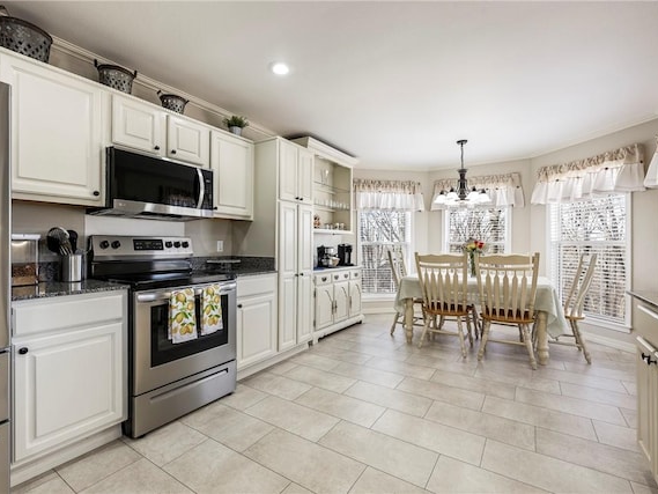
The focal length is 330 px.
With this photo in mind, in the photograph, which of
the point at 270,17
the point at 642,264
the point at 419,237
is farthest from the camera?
the point at 419,237

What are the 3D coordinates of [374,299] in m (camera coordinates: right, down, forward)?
(0.75, 0.87, 5.56)

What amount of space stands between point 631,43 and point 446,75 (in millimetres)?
1146

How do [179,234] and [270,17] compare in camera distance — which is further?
[179,234]

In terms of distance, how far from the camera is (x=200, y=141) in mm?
2793

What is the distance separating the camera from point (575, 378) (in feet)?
9.75

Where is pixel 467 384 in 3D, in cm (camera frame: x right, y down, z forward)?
(116, 116, 282)

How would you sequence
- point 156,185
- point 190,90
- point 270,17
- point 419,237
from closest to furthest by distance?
point 270,17 < point 156,185 < point 190,90 < point 419,237

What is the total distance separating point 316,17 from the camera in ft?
6.50

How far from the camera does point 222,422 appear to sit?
2181 millimetres

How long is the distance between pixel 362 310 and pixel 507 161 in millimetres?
3219

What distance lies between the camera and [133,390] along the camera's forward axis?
6.45 ft

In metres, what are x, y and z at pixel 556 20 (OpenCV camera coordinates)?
(1.35, -1.34, 2.00)

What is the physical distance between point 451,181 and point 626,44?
3.26 metres

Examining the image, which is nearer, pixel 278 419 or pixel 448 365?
pixel 278 419

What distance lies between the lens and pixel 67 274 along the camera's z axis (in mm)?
2041

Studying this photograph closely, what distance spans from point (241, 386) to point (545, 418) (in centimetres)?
225

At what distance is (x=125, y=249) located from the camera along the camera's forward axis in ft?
8.05

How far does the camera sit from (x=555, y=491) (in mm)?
1620

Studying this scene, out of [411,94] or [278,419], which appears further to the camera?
[411,94]

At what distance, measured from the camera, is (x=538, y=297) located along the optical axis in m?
3.30

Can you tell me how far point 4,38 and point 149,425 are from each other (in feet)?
7.84

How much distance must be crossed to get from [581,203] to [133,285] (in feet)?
16.7
